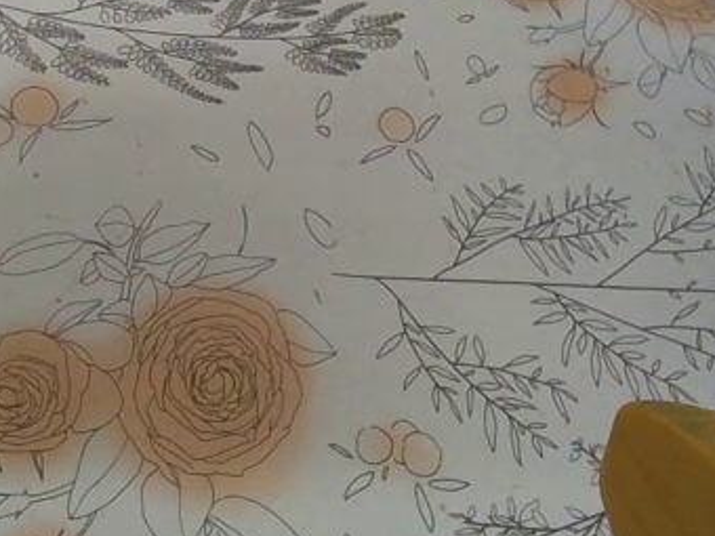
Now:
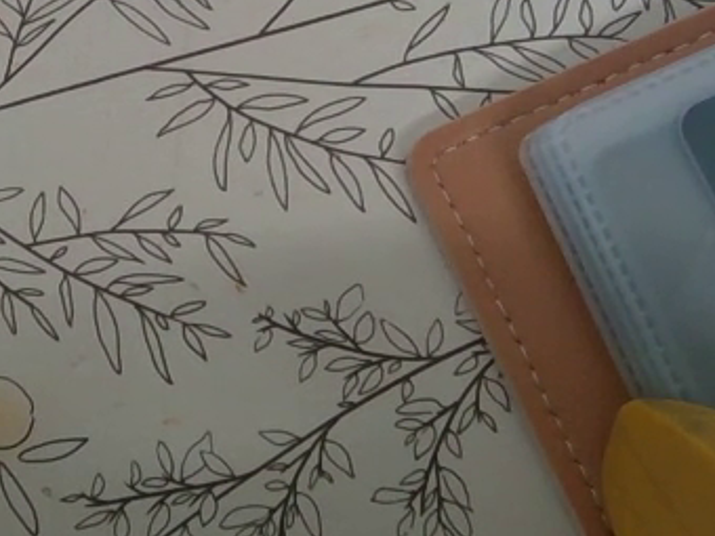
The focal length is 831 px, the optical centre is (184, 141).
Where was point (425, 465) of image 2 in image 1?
out of view
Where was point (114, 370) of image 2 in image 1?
[490, 449]
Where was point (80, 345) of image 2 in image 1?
[474, 429]
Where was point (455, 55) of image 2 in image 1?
[698, 331]
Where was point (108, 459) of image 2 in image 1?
[479, 498]
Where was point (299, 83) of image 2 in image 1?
[614, 319]
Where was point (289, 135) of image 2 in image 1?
[604, 346]
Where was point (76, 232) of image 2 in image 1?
[481, 364]
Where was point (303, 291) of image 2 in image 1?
[600, 435]
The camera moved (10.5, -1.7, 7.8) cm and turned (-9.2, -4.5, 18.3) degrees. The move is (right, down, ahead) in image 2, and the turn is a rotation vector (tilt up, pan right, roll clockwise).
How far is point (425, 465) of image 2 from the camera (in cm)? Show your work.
Match in image 1: out of view, so can't triangulate
Estimated depth ≈ 10.0 cm
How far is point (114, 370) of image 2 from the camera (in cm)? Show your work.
Match in image 1: (490, 449)
Lens distortion: small
Without the rotation = (490, 449) rotated by (9.2, 4.5, -18.3) degrees = (614, 195)
Disparity in x = 614 - 114 = 500 px
Pixels from centre = 614 - 184 = 430 px
Depth = (focal length · move right - pixels from centre · move ahead) / disparity = (831 · 10.5 - 430 · 7.8) / 500 = (8725.5 - 3354) / 500 = 5371.5 / 500 = 10.7 cm
